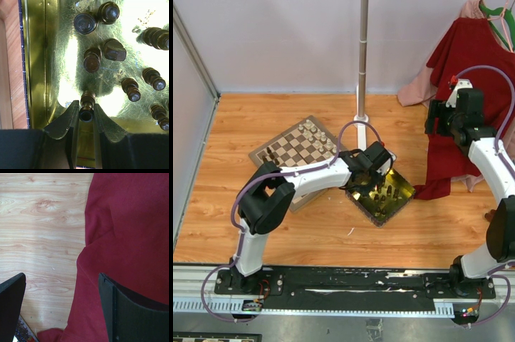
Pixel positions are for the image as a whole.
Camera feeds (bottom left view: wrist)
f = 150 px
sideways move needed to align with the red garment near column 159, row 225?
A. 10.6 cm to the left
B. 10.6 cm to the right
B

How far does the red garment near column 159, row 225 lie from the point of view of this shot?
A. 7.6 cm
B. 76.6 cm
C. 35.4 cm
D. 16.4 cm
D

